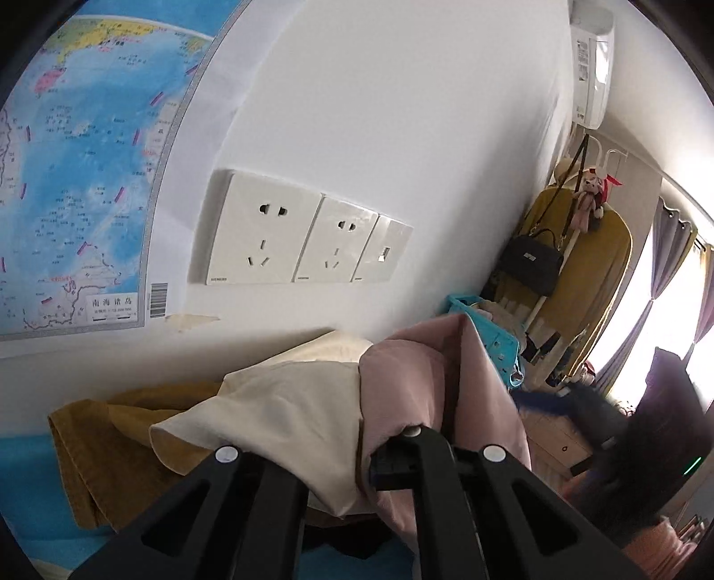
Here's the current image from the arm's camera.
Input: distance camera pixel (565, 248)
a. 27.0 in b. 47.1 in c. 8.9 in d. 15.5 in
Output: a
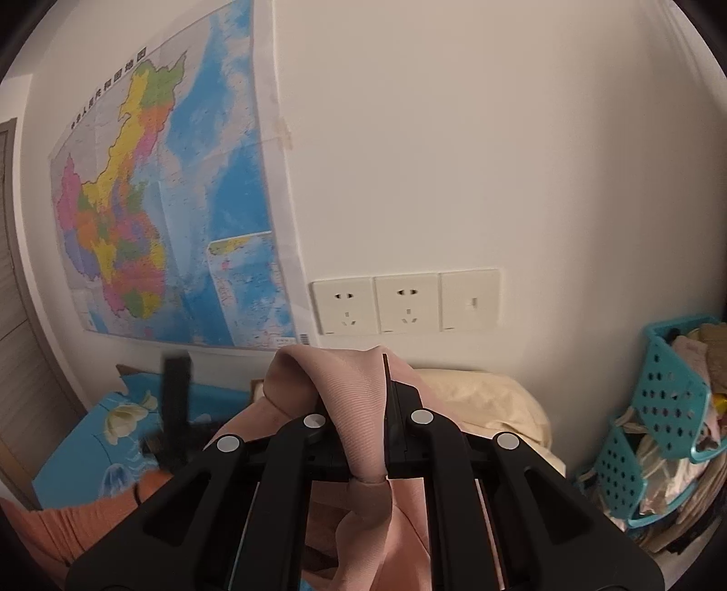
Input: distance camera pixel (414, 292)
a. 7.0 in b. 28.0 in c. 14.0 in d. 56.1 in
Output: c
